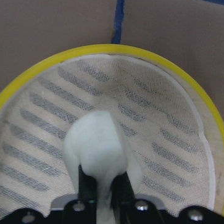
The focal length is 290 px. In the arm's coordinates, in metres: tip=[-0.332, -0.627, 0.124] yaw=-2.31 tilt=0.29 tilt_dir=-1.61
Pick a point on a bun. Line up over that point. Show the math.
Bun: at (97, 144)
Spot straight below the gripper: (100, 183)
Offset right in the image ~ 0.006 m
Offset up in the image ~ 0.018 m
Image right, in the arm's axes = (cos(yaw), sin(yaw)) = (cos(-2.31), sin(-2.31)) = (-0.674, -0.739)
Image up, in the arm's axes = (-sin(yaw), cos(yaw)) = (0.739, -0.674)
Move = offset right * image right + offset up * image up = 0.006 * (-0.674, -0.739) + 0.018 * (0.739, -0.674) = (0.009, -0.017) m
New position = tip + move = (-0.332, -0.627) + (0.009, -0.017) = (-0.323, -0.644) m
Distance to move = sqrt(0.009**2 + (-0.017)**2) = 0.019 m
Lined up already (within 0.02 m)? 0.019 < 0.02, so yes
